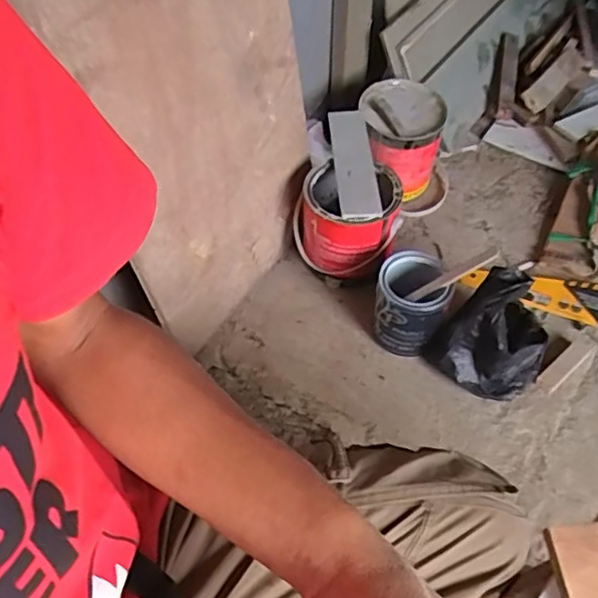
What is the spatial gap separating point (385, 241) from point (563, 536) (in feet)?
1.69

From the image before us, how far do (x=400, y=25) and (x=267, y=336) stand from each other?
629 mm

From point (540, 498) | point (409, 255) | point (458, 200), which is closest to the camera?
point (540, 498)

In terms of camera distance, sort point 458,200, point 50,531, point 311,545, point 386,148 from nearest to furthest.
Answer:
point 50,531
point 311,545
point 386,148
point 458,200

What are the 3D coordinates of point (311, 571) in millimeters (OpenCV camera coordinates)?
(7, 145, 328)

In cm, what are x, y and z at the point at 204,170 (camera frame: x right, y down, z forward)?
(-12.5, -16.9, 81.1)

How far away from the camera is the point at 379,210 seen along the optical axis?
2.996 ft

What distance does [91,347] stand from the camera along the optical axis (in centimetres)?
39.6

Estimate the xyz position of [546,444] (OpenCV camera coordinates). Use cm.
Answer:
(34.6, 20.3, 86.1)

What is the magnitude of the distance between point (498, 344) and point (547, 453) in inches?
6.68

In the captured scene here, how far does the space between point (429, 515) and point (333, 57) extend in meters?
0.84

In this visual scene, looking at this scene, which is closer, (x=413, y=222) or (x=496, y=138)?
(x=413, y=222)

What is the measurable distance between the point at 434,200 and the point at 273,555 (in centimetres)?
91.0

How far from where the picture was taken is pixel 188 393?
1.243 ft

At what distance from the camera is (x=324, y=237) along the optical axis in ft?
3.11

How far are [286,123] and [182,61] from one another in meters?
0.25

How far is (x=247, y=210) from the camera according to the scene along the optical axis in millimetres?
931

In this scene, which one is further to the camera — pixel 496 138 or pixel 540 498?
pixel 496 138

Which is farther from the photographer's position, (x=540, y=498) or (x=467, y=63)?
(x=467, y=63)

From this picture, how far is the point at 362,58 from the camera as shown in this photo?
113.8cm

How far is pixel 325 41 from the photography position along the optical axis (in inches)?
42.24

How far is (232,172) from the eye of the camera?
2.840 feet

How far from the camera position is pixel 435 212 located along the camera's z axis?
3.667 feet
